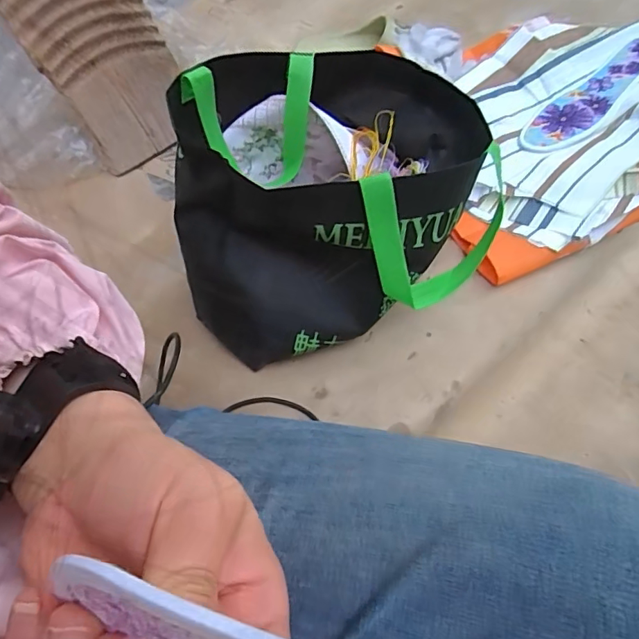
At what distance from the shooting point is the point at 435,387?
52.7 centimetres

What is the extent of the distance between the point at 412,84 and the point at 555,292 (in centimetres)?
29.3

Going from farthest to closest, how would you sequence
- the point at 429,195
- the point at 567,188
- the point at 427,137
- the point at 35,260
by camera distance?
1. the point at 567,188
2. the point at 427,137
3. the point at 429,195
4. the point at 35,260

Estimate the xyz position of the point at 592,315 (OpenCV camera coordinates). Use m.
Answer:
(0.367, -0.004, 0.689)

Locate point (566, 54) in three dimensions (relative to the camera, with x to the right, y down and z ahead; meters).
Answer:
(0.330, -0.354, 0.709)

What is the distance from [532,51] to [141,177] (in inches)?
22.46

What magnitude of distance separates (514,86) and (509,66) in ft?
0.16

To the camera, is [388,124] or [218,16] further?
[218,16]

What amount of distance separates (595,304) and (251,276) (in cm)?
48.3

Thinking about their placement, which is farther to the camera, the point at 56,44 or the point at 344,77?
the point at 56,44

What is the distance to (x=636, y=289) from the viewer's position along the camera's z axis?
0.71 meters

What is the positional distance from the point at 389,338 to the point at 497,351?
0.12 m

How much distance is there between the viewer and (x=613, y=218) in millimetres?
596

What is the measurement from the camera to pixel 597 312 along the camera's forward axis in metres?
0.69

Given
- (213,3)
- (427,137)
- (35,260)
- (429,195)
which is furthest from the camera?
(213,3)

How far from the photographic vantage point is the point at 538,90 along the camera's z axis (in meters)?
0.70

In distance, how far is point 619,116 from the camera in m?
0.65

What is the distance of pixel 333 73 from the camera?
542mm

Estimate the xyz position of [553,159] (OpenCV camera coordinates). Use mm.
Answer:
(286, -195, 638)

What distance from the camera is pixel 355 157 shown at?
1.740ft

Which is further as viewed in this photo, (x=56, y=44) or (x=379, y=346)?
(x=56, y=44)

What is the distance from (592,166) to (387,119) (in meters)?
0.27

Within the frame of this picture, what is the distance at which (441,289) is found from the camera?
0.47 metres
